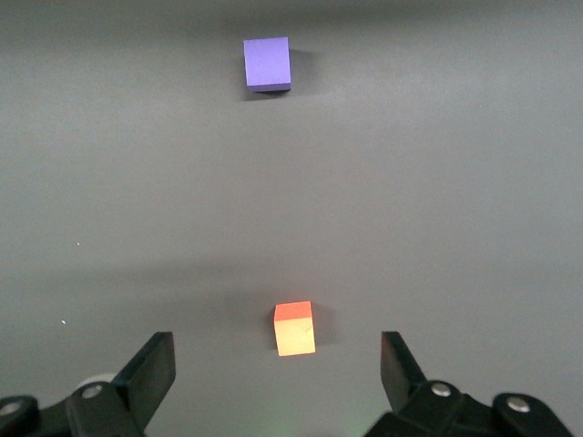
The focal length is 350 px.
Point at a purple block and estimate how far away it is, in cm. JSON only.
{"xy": [268, 63], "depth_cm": 48.3}
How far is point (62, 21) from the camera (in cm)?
52.5
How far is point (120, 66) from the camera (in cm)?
53.8
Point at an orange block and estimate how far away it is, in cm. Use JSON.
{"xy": [293, 328], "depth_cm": 56.2}
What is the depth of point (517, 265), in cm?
59.9
